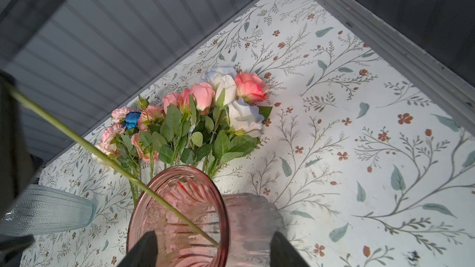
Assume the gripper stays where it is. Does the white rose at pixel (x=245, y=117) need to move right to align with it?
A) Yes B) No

B

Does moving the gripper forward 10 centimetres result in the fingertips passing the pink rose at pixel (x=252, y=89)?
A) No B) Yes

A

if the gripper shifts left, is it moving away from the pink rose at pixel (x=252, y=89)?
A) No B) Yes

B

